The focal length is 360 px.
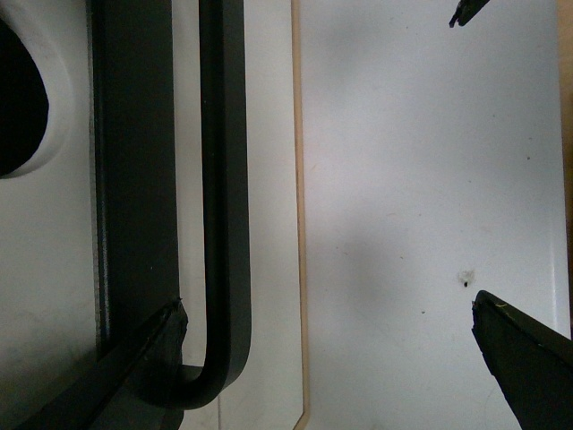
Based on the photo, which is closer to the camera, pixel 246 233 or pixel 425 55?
pixel 246 233

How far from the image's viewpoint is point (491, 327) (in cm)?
9.2

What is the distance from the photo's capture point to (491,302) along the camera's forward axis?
3.64 inches

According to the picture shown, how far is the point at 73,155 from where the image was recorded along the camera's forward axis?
3.46 inches

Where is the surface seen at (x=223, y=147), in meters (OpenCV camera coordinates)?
(-0.015, -0.018, 0.088)

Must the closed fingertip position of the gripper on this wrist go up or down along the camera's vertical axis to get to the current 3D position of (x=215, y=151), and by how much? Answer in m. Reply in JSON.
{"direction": "up", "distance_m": 0.038}

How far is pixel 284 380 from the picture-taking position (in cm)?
20.9

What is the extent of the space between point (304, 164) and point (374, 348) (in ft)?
0.43

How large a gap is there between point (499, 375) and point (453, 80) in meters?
0.18

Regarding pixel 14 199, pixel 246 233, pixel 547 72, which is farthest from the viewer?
pixel 547 72

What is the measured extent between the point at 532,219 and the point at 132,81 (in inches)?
8.30

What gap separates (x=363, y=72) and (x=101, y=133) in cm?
18.6

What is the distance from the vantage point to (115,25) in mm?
96

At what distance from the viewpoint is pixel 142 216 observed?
0.10 m

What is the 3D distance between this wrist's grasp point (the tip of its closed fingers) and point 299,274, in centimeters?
13.6

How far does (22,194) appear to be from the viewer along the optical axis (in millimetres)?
77

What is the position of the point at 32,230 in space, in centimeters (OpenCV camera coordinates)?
(-5.6, 0.2, 7.8)

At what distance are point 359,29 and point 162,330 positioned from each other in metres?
0.23

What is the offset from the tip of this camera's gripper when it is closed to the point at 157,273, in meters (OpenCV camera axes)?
(-0.048, -0.005, 0.005)

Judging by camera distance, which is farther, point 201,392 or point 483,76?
point 483,76

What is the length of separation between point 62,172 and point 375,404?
0.23m

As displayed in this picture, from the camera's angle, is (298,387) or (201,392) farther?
(298,387)

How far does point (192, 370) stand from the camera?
9.6 cm

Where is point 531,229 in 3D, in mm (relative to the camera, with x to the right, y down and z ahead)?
(138, 5, 200)

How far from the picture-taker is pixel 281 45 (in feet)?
0.72

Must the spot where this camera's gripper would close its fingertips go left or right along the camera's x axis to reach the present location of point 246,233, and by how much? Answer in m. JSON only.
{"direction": "left", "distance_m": 0.020}

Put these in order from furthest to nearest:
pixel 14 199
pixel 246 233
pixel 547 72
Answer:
pixel 547 72 > pixel 246 233 > pixel 14 199
